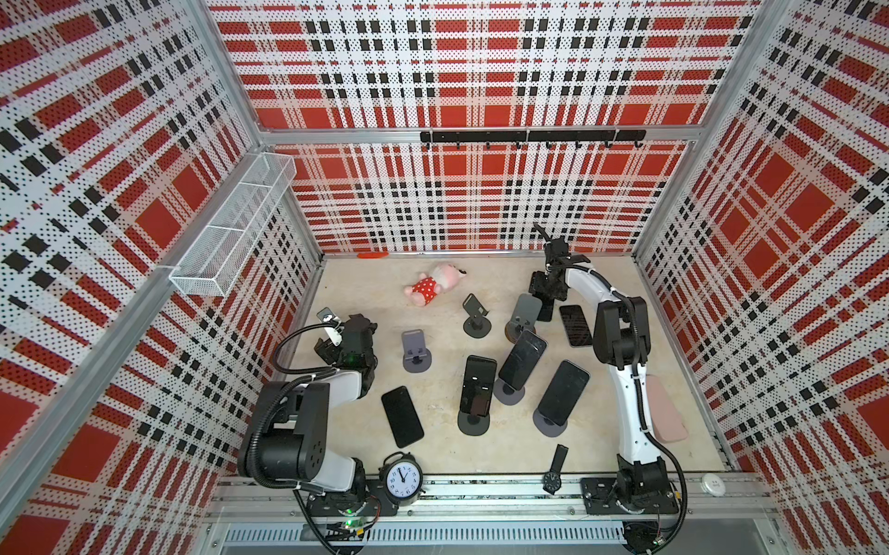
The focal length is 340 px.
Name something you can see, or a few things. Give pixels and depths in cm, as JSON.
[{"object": "black alarm clock", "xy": [401, 474], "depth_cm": 75.3}, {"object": "black wristwatch", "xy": [552, 480], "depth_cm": 76.8}, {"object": "dark stand", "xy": [471, 424], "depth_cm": 84.8}, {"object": "pink plush toy red dress", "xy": [425, 289], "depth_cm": 105.0}]
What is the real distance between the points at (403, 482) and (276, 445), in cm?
38.7
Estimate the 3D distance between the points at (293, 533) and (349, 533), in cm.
11.6
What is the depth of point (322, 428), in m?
0.48
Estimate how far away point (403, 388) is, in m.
0.91
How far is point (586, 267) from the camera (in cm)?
80.4
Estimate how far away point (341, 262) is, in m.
1.23
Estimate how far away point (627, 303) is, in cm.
68.4
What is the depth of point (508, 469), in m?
0.80
